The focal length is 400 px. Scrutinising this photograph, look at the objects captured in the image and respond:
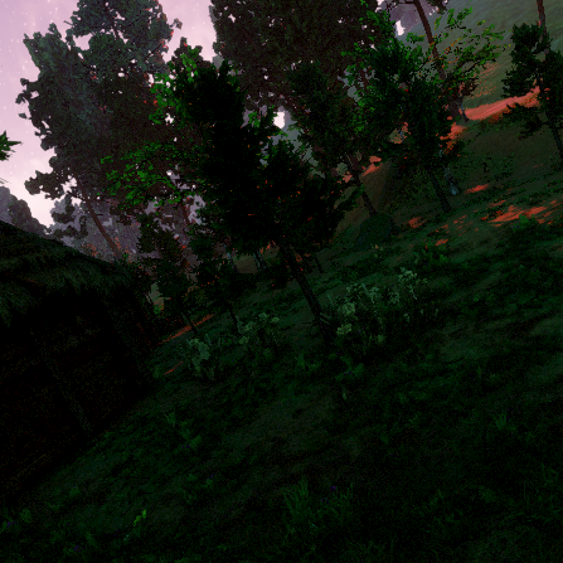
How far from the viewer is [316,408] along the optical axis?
5.92m

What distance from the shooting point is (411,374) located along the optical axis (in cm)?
544

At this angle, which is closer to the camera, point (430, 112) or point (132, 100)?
point (430, 112)

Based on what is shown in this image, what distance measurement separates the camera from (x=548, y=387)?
12.3ft

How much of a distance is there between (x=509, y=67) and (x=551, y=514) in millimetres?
61834

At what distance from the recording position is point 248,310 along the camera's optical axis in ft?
64.4

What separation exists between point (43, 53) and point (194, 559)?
320 ft

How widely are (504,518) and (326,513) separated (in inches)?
49.0

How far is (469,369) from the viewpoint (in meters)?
4.73

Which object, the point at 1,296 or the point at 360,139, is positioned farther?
the point at 360,139

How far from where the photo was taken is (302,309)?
14.0 meters

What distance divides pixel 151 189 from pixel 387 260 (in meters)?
50.4

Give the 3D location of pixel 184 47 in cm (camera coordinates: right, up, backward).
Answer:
(-1364, 3370, -5900)

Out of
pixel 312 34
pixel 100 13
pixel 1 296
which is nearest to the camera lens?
pixel 1 296

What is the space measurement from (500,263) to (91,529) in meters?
8.42

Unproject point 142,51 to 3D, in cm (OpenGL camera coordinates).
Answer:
(-2572, 4351, -7806)

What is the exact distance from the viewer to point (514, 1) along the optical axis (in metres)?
65.9

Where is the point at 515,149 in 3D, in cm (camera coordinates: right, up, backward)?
(1544, 867, -2520)

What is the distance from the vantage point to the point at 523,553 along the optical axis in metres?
1.85

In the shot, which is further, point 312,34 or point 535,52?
point 312,34

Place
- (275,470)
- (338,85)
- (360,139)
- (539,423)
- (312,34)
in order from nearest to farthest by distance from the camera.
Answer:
1. (539,423)
2. (275,470)
3. (360,139)
4. (312,34)
5. (338,85)

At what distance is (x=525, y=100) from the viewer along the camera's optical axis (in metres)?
30.3

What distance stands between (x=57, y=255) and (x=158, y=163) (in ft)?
172
